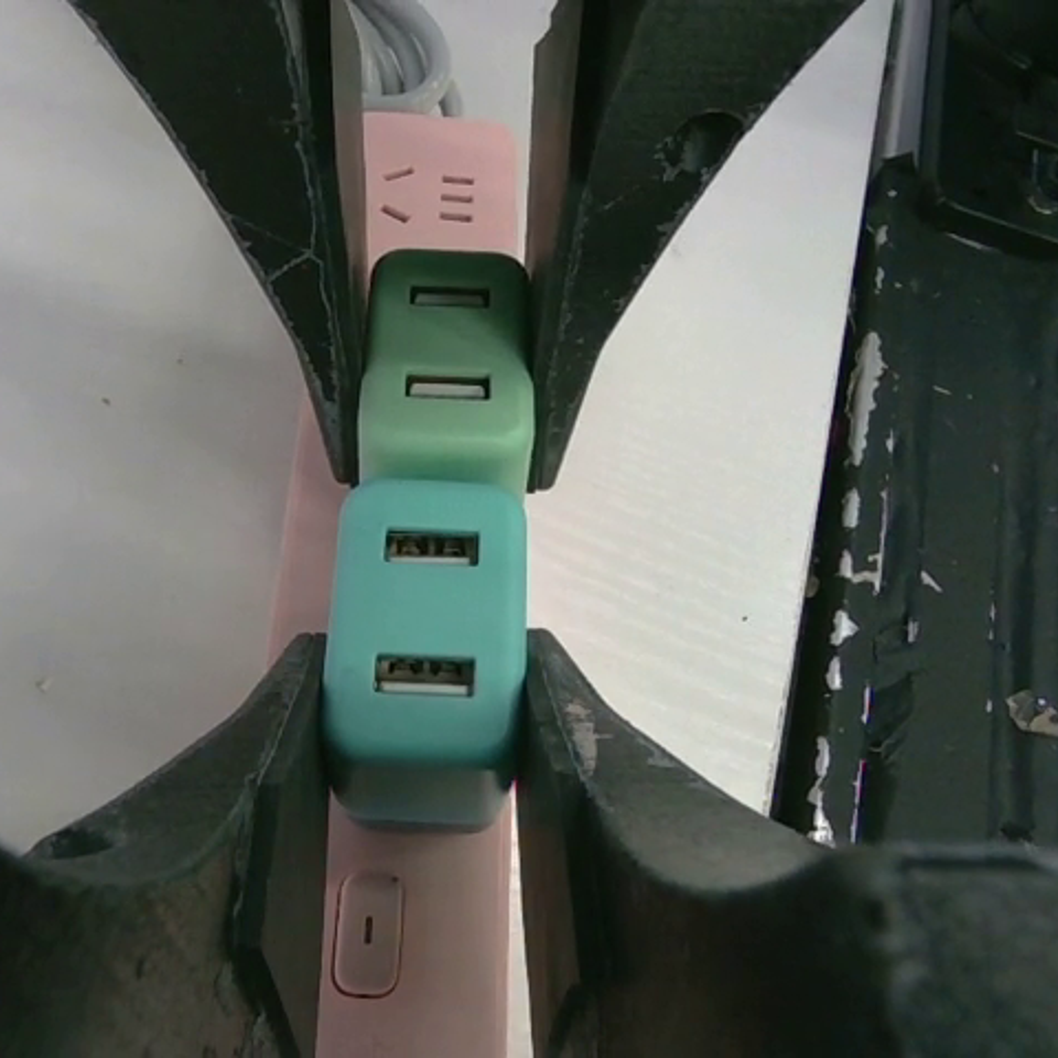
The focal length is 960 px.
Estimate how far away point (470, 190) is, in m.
0.219
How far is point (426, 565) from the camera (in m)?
0.125
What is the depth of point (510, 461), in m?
0.135
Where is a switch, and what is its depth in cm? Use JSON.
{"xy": [369, 909], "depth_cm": 14.6}
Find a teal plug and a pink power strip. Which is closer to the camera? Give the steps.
Teal plug: pixel (428, 622), depth ≈ 12.1 cm
Pink power strip: pixel (415, 964), depth ≈ 14.3 cm
Comparison: 12.1 < 14.3
Closer to the camera: teal plug
